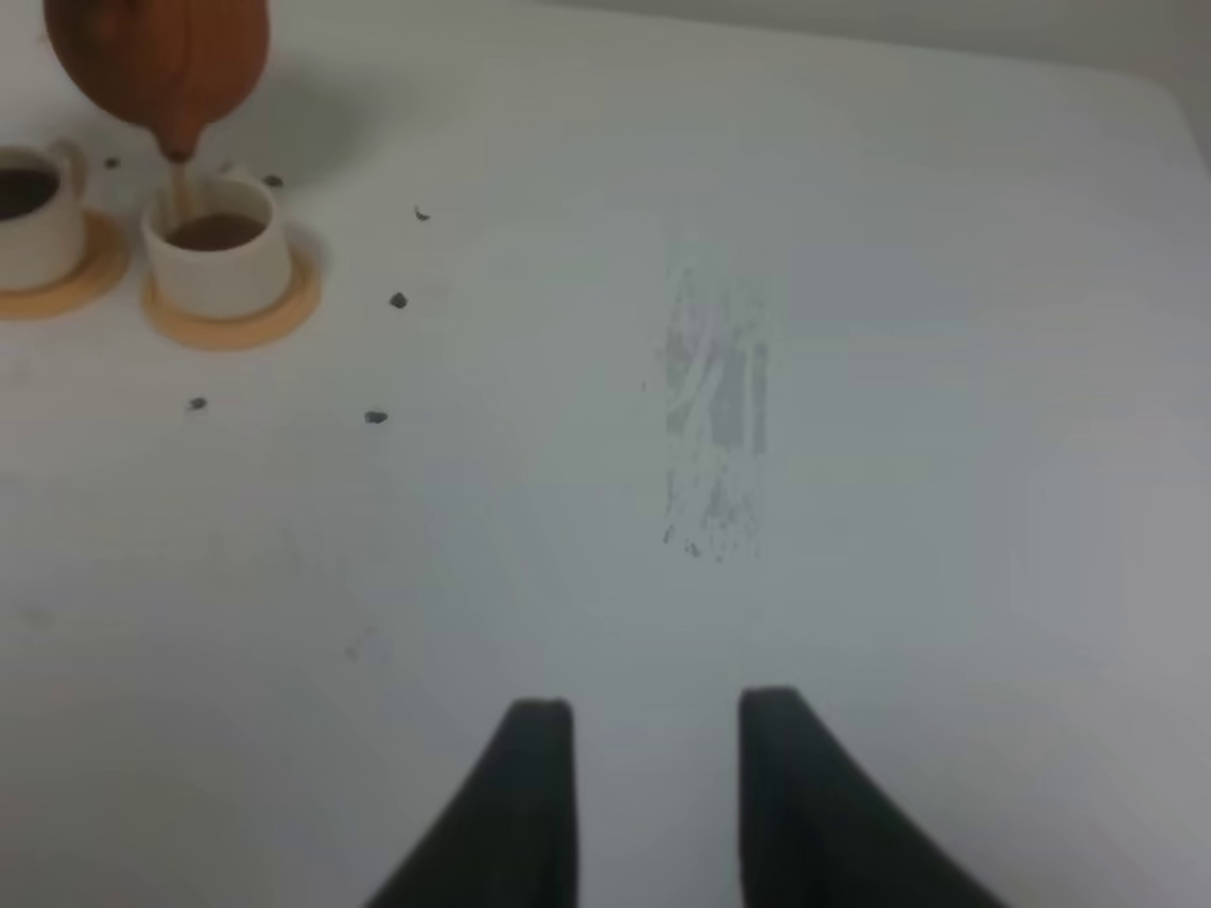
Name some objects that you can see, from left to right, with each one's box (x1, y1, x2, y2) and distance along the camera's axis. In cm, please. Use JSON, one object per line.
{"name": "round wooden coaster", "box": [0, 212, 129, 322], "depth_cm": 51.2}
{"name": "white cup", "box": [0, 142, 87, 293], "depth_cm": 48.3}
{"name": "brown teapot", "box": [44, 0, 271, 163], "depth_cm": 42.9}
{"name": "round wooden coaster", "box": [142, 248, 322, 352], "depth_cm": 50.9}
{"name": "white cup", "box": [142, 170, 293, 320], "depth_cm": 48.1}

